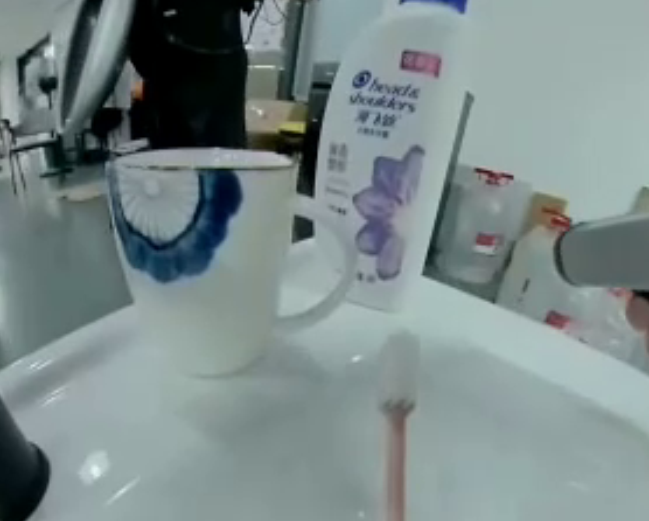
(1) camera to pixel (236, 181) longer than camera to pixel (491, 281)? Yes or no?
Solution: No
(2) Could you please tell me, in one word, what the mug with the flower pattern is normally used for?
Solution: Drinking
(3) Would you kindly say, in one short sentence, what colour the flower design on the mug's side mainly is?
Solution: The flower design is mainly blue.
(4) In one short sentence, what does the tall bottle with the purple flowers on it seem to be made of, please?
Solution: The bottle seems to be made of plastic.
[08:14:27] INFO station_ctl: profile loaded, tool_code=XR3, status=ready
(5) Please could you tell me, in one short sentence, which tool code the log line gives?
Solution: The tool code in the log line is XR3.
